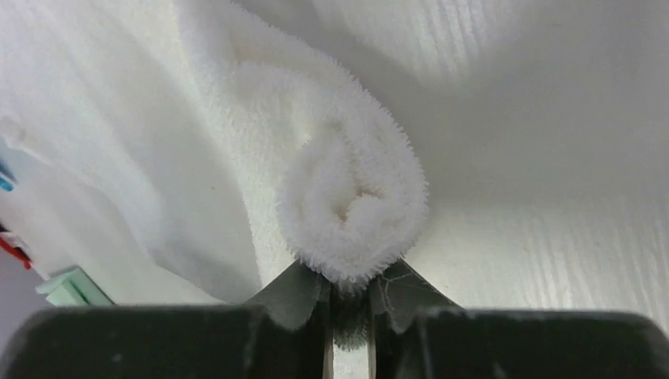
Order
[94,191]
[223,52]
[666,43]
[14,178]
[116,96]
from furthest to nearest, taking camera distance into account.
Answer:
[14,178], [94,191], [116,96], [223,52], [666,43]

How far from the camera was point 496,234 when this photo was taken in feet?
0.45

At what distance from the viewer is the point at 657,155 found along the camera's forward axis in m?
0.10

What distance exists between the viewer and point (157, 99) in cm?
19.6

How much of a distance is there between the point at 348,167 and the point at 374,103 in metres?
0.02

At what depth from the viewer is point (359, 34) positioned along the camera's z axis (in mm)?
123

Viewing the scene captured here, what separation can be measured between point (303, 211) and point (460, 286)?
82mm

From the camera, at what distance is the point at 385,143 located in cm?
12.5

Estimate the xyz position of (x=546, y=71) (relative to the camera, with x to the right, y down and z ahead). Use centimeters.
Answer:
(5.3, -3.0, 10.0)

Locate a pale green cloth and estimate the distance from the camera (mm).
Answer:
[69, 287], 476 mm

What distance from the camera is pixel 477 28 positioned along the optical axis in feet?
0.34

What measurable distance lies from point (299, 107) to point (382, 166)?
0.04m

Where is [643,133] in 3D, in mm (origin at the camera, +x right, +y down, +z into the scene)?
(75, -14, 96)

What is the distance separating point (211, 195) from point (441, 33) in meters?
0.15

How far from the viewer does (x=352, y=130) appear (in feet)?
0.41

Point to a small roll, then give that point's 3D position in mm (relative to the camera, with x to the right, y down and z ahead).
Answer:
[355,196], at (6, 2, 118)

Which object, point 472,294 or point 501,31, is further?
point 472,294

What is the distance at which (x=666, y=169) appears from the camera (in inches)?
3.84

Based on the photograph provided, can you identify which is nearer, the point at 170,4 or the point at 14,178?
the point at 170,4
